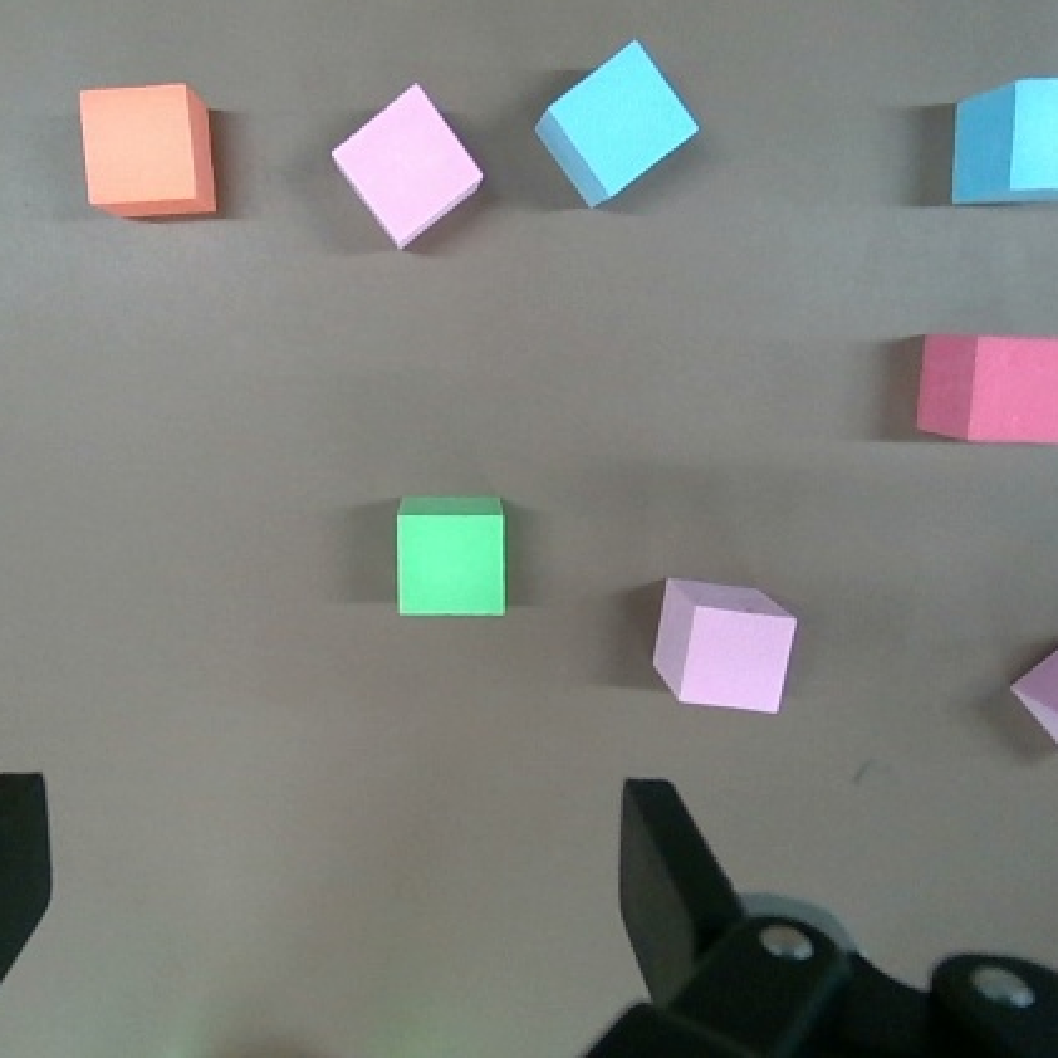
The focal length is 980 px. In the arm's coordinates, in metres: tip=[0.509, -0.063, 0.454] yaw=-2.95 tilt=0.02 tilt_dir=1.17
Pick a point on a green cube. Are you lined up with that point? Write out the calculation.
Green cube: pixel (451, 536)
Where the gripper would land: (388, 486)
Offset right in the image: about 0.036 m
Offset up in the image: about -0.022 m
Image right, in the arm's axes = (cos(yaw), sin(yaw)) = (cos(-2.95), sin(-2.95)) = (-0.982, -0.190)
Image up, in the arm's axes = (-sin(yaw), cos(yaw)) = (0.190, -0.982)
Move = offset right * image right + offset up * image up = 0.036 * (-0.982, -0.190) + (-0.022) * (0.190, -0.982) = (-0.040, 0.015) m
New position = tip + move = (0.509, -0.063) + (-0.040, 0.015) = (0.469, -0.048) m
Distance to move = sqrt((-0.040)^2 + 0.015^2) = 0.043 m
Lined up (within 0.02 m)? 0.043 >= 0.02, so no
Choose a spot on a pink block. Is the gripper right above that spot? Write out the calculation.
Pink block: pixel (405, 164)
Where the gripper would land: (388, 486)
Offset right in the image: about 0.015 m
Offset up in the image: about 0.188 m
Image right, in the arm's axes = (cos(yaw), sin(yaw)) = (cos(-2.95), sin(-2.95)) = (-0.982, -0.190)
Image up, in the arm's axes = (-sin(yaw), cos(yaw)) = (0.190, -0.982)
Move = offset right * image right + offset up * image up = 0.015 * (-0.982, -0.190) + 0.188 * (0.190, -0.982) = (0.021, -0.187) m
New position = tip + move = (0.509, -0.063) + (0.021, -0.187) = (0.530, -0.250) m
Distance to move = sqrt(0.021^2 + (-0.187)^2) = 0.188 m
Lined up (within 0.02 m)? 0.188 >= 0.02, so no
